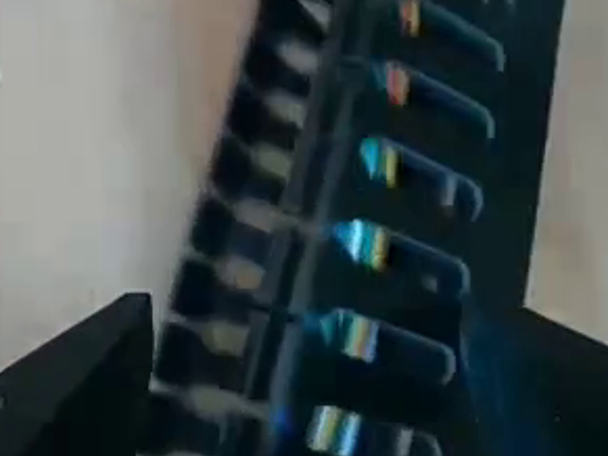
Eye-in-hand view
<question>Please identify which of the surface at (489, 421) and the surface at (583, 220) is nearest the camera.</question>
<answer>The surface at (489, 421)</answer>
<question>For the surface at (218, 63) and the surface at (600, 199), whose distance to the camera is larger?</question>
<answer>The surface at (600, 199)</answer>
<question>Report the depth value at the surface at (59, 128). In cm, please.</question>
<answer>14.1 cm</answer>
